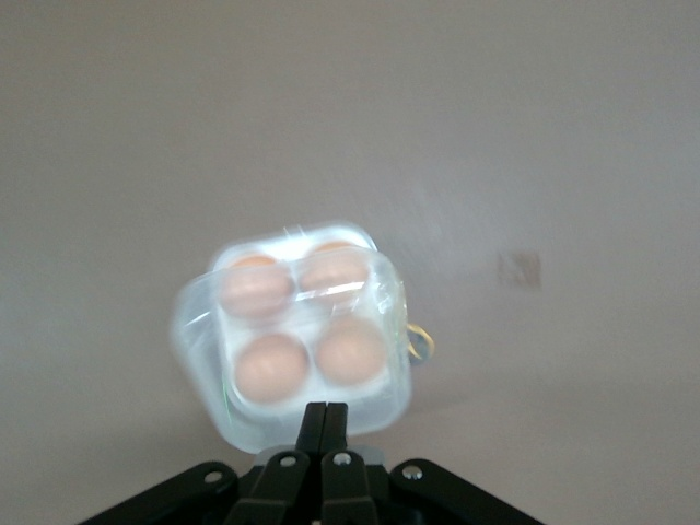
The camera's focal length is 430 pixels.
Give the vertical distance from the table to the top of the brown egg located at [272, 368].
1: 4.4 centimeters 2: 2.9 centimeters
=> 1
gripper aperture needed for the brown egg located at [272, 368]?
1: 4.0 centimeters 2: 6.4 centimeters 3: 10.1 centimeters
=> 1
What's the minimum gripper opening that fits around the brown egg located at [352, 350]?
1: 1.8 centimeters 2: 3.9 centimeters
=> 2
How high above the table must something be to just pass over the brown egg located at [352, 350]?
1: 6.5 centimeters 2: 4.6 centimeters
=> 2
